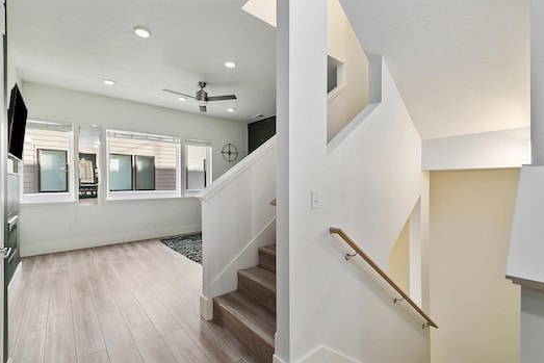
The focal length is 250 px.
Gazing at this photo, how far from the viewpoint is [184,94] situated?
4349mm

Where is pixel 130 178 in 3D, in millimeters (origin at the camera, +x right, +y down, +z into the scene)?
(-2909, -56, 5108)

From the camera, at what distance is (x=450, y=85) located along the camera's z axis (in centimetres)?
225

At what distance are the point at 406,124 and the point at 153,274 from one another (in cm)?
362

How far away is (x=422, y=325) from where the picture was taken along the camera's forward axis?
8.72 ft

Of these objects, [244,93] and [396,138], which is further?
[244,93]

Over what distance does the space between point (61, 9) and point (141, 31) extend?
0.65 m

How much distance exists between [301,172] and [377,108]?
1.17 metres

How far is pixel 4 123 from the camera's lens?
133cm

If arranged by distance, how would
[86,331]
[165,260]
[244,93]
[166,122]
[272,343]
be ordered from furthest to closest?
1. [166,122]
2. [244,93]
3. [165,260]
4. [86,331]
5. [272,343]

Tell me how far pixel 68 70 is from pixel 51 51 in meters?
0.53

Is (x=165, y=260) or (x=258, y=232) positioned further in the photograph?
(x=165, y=260)

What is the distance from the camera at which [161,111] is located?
17.3 feet

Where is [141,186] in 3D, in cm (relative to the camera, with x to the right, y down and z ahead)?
(-275, 12, 524)

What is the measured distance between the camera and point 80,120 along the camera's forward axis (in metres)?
4.38

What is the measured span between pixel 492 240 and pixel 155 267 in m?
4.46

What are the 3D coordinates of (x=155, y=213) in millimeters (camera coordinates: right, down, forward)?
(-2448, 684, 5200)

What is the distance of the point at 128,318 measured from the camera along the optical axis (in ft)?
7.38

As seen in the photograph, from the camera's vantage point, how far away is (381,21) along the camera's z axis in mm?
2027

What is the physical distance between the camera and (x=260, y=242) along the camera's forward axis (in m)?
2.63

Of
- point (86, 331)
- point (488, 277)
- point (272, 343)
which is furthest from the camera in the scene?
point (488, 277)

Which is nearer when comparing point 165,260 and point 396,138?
point 396,138

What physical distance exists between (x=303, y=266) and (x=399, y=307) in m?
1.50
